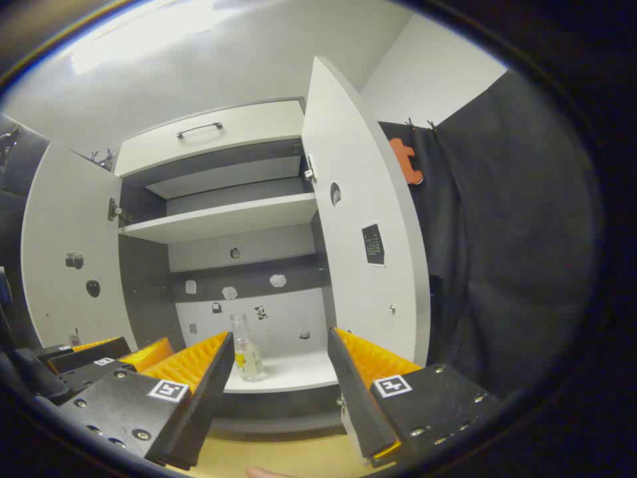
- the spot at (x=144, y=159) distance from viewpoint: 35.5 centimetres
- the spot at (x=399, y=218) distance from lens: 16.4 centimetres
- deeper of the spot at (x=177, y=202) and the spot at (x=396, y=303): the spot at (x=177, y=202)
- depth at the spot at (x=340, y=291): 36.4 centimetres
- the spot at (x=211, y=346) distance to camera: 10.4 centimetres
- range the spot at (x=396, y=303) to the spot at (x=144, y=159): 60.1 centimetres
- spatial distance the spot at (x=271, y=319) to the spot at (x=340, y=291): 38.4 centimetres
